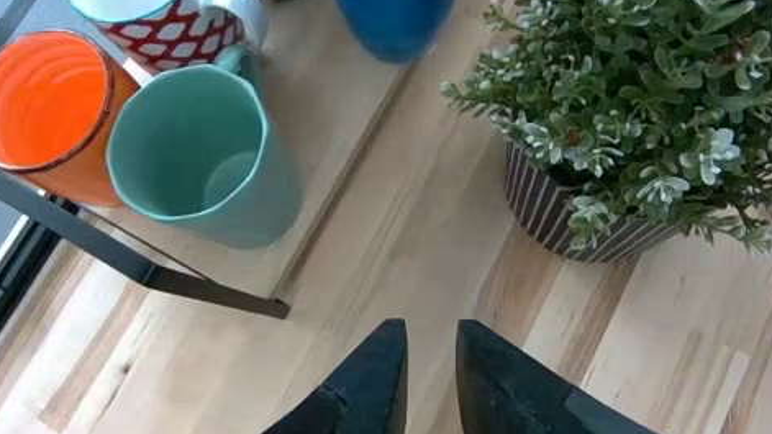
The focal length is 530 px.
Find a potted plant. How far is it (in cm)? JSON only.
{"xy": [674, 92], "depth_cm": 19.6}
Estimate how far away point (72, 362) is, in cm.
40.5
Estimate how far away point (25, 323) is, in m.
0.418
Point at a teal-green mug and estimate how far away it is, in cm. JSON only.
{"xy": [200, 166], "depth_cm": 34.9}
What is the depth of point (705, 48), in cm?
18.0
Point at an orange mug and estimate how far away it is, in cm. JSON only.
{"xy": [51, 90], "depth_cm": 30.5}
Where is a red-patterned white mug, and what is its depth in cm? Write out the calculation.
Position in the image: (172, 12)
Endpoints: (79, 12), (266, 12)
Apparent size = 266 - 79 = 187 px
Physical size ≈ 10.2 cm
Depth = focal length · physical size / apparent size = 530 · 10.2 / 187 = 28.9 cm
